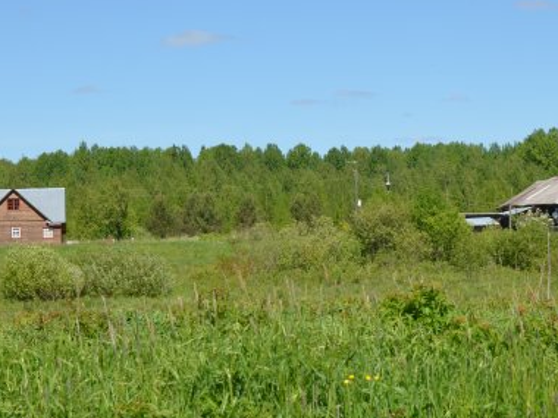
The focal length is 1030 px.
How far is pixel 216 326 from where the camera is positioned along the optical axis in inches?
307

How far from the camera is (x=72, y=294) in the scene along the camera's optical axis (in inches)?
1447

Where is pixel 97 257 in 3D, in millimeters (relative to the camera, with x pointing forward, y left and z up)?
(41896, 7136, -1949)

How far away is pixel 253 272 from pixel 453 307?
31.4m

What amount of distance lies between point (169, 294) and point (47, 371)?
102 feet

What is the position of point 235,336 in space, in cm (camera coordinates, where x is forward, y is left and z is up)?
(695, 29, -86)

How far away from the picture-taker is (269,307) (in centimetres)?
785

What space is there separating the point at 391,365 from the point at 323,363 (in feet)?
1.32

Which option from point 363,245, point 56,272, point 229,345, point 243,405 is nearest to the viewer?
point 243,405

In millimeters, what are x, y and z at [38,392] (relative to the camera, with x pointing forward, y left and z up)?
(5778, 1304, -1007)

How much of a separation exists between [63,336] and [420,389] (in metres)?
3.10

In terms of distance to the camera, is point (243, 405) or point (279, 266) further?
point (279, 266)

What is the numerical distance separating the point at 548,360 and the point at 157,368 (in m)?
2.37

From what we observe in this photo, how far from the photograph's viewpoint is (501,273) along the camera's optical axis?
3753 centimetres

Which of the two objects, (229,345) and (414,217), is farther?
(414,217)

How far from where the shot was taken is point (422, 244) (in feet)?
149

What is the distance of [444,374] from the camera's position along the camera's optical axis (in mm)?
5890

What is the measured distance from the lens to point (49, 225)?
7918cm

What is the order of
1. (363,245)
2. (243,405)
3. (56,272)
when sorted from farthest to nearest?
(363,245) → (56,272) → (243,405)

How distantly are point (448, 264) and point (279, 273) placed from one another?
32.8ft

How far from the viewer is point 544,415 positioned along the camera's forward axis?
5087 mm

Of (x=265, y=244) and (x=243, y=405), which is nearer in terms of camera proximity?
(x=243, y=405)

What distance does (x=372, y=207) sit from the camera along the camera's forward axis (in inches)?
1807
